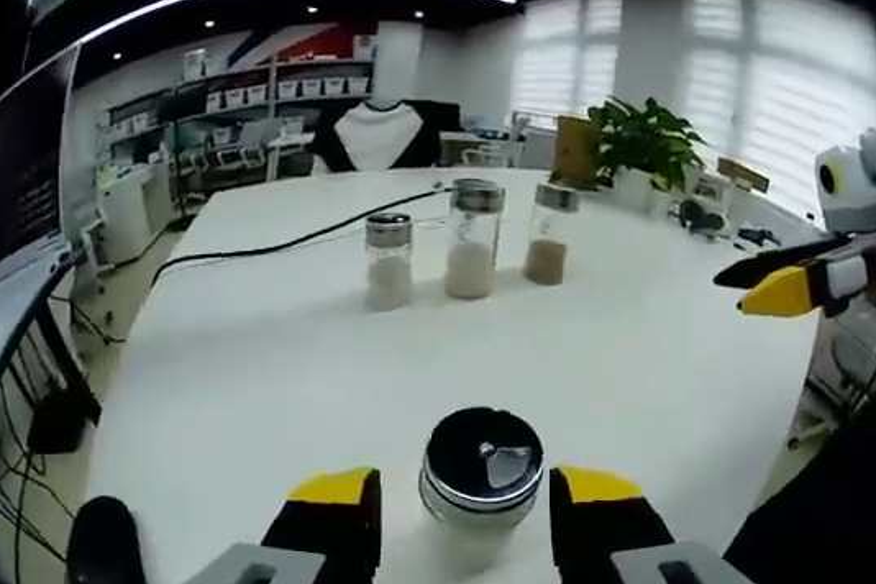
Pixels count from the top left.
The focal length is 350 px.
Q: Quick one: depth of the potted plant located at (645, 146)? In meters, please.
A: The camera sees the potted plant located at (645, 146) at a depth of 0.819 meters.
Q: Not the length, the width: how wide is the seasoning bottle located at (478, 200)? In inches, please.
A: A grasp on the seasoning bottle located at (478, 200) requires a jaw opening of about 1.8 inches.
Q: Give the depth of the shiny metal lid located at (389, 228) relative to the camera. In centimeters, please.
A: The camera is separated from the shiny metal lid located at (389, 228) by 30.3 centimeters.
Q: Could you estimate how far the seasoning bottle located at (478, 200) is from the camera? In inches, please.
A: The seasoning bottle located at (478, 200) is at a depth of 12.7 inches.
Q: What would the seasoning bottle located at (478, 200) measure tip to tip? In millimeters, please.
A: In real life, the seasoning bottle located at (478, 200) is about 126 millimeters long.
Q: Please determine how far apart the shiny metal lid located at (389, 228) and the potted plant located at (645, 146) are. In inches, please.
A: The shiny metal lid located at (389, 228) and the potted plant located at (645, 146) sit about 35.0 inches from each other.
